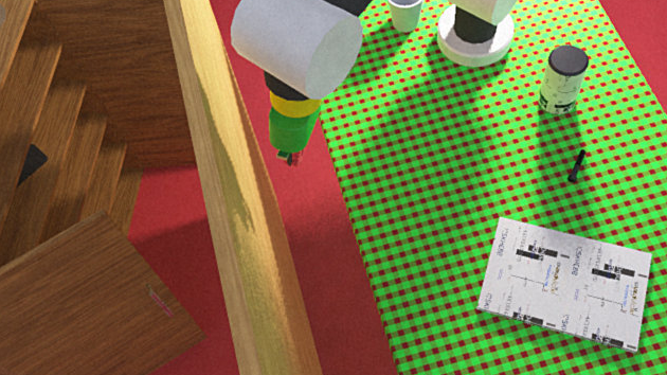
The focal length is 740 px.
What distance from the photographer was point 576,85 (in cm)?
126.7

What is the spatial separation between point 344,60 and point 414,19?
1.940ft

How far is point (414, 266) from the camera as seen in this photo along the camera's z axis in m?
1.231

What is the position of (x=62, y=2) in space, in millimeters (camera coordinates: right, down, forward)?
(-644, -440, 1746)

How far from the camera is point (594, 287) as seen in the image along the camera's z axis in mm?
1176

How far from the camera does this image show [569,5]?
145.8 centimetres

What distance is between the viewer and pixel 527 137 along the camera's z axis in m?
1.328

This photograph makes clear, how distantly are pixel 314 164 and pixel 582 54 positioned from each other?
4.081 ft

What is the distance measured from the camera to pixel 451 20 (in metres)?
1.424

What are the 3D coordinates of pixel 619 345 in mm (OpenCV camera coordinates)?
(433, 239, 1130)

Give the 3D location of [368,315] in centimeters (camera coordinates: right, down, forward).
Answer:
(10.2, 36.8, 213.7)

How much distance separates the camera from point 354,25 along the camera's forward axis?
0.857m

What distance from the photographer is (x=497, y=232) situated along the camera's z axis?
1235mm

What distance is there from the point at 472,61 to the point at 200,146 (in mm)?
749

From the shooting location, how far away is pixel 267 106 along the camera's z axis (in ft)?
8.259
